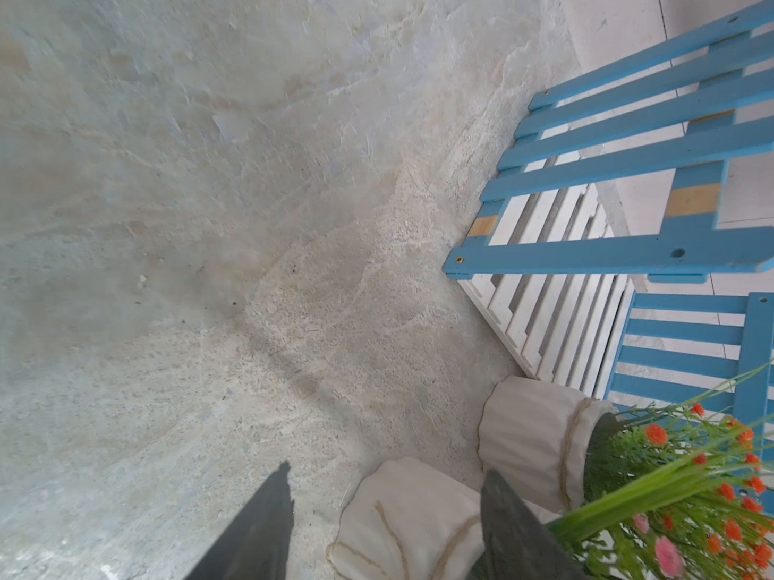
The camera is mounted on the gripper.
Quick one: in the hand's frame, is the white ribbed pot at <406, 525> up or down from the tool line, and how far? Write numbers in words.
Down: ten centimetres.
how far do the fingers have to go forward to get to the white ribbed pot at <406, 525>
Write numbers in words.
Four centimetres.
